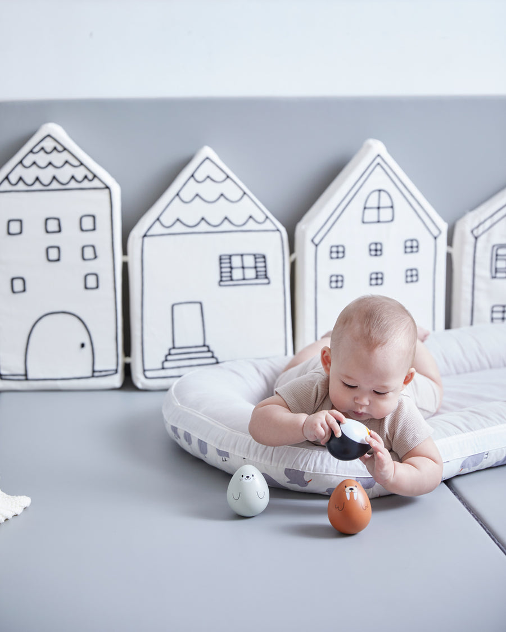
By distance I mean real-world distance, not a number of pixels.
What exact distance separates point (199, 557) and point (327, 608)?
20 centimetres

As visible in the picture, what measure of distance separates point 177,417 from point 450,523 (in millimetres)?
530

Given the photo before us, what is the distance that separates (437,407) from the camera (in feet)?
3.95

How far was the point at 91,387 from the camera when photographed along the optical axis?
5.06ft

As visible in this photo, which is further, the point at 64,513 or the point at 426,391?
the point at 426,391

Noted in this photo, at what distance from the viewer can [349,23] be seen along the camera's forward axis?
1.62 m

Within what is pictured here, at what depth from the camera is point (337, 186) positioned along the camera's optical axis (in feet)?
5.13

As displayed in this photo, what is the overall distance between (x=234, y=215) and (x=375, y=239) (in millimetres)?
386

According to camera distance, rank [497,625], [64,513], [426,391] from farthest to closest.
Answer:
[426,391] > [64,513] > [497,625]

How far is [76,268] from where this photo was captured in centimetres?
151

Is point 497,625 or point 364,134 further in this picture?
point 364,134

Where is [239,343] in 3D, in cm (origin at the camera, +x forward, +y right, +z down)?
(156, -4, 7)

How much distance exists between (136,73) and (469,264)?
105cm

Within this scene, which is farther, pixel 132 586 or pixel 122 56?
pixel 122 56

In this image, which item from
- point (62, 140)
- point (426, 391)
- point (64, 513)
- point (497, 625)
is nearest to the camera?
point (497, 625)

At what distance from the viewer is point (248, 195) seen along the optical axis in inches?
60.7

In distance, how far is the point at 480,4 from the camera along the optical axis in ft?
5.44

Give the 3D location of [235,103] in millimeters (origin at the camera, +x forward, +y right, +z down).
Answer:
(1548, -45, -558)

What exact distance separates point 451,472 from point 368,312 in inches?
13.9

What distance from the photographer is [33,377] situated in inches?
59.8

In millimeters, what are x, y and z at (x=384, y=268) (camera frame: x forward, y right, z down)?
(1606, 359, -129)

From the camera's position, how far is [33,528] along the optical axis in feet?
2.97

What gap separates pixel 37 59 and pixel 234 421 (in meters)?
1.10
